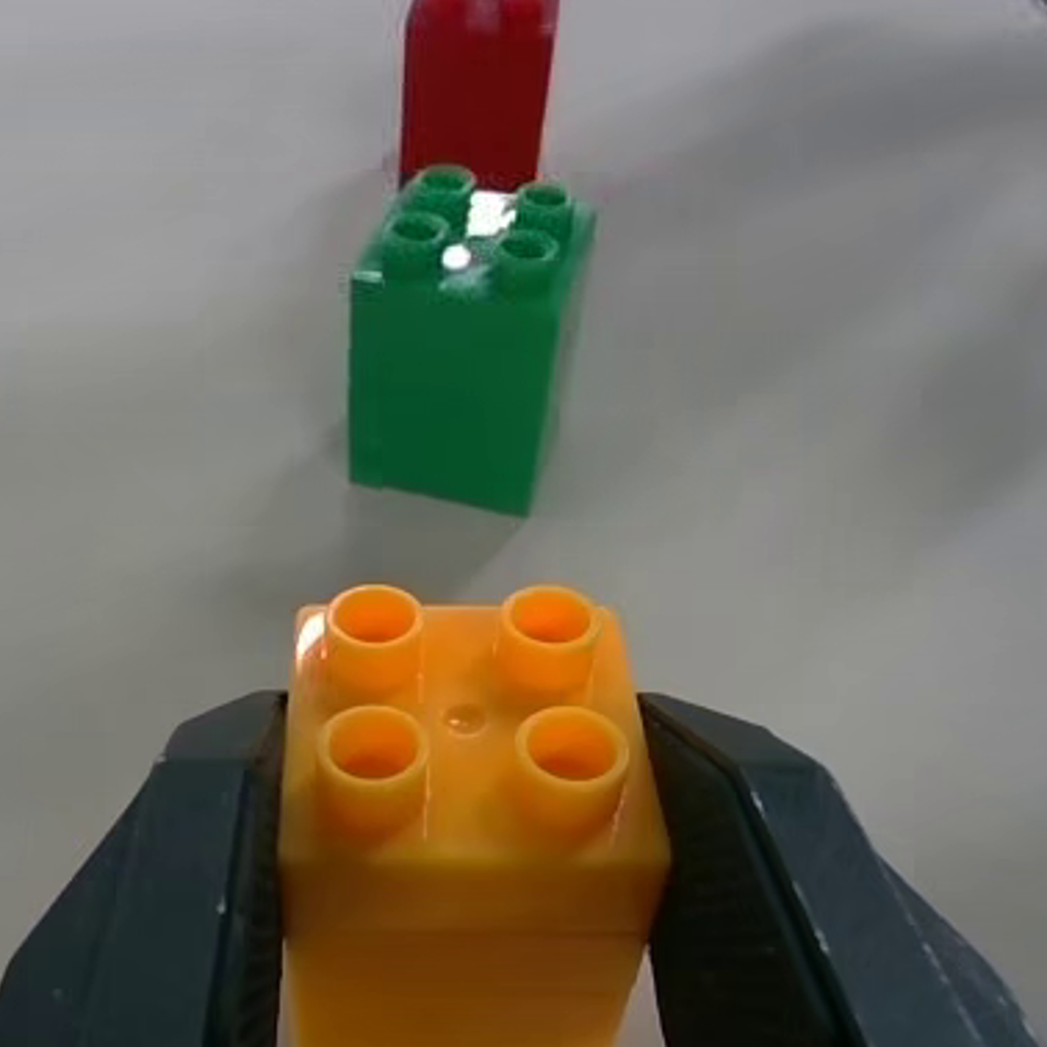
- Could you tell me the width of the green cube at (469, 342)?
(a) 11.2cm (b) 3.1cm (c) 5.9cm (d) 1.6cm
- (b)
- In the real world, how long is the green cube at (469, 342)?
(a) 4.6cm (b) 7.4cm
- (a)
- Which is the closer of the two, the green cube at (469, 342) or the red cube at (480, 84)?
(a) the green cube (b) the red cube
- (a)
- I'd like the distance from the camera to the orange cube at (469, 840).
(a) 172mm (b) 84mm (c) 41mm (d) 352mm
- (b)
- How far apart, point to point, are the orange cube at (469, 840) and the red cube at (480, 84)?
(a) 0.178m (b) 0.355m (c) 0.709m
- (a)
